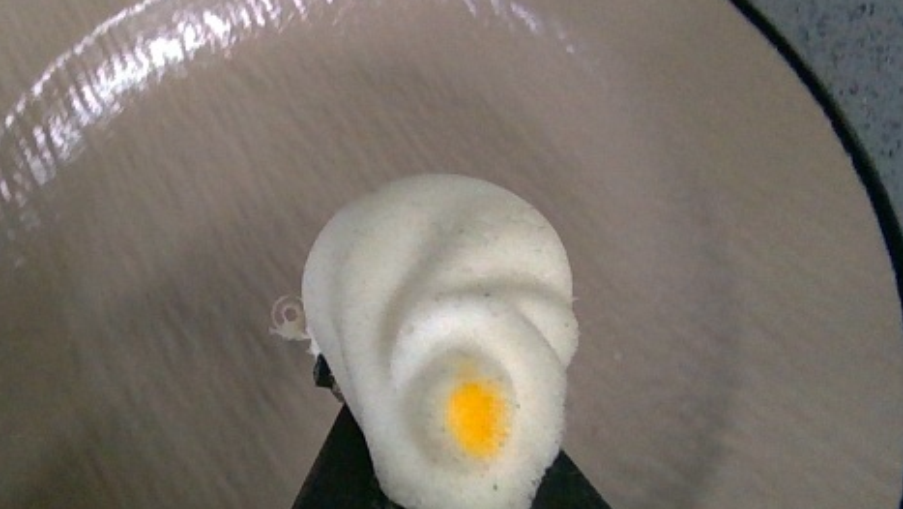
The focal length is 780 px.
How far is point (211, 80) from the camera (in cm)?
18.6
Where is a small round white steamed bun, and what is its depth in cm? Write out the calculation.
Position in the image: (437, 291)
Endpoints: (388, 187), (533, 497)
Apparent size = √((533 − 388)² + (497 − 187)²) = 342 px
Real size ≈ 3.4 cm
Depth = focal length × real size ÷ apparent size = 780 × 3.4 ÷ 342 = 7.8 cm
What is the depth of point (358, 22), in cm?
19.3
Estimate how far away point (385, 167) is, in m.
0.18
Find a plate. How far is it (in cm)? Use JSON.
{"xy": [33, 430], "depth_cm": 14.8}
